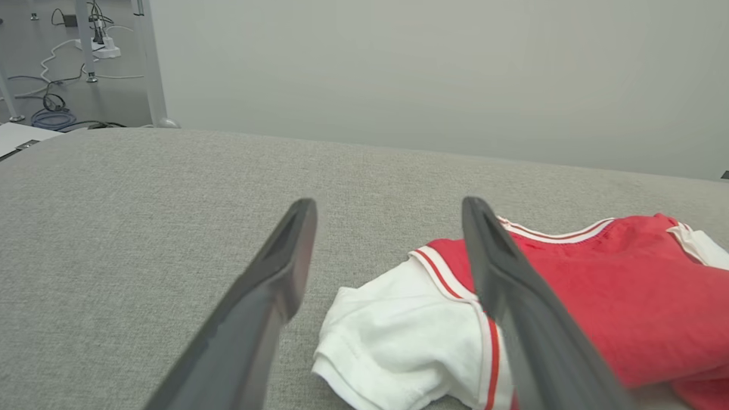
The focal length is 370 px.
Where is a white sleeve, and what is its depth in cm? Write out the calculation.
Pixel: (399, 349)
Edges: (317, 348), (479, 331)
Apparent size = sqrt((479 - 317)**2 + (348 - 331)**2) = 163 px
Real size ~ 8.3 cm
Depth = focal length * real size / apparent size = 370 * 8.3 / 163 = 18.8 cm
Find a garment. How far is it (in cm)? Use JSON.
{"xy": [688, 323], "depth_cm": 19.2}
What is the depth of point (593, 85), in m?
0.64
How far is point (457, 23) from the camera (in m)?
0.58
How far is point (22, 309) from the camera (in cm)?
20.9
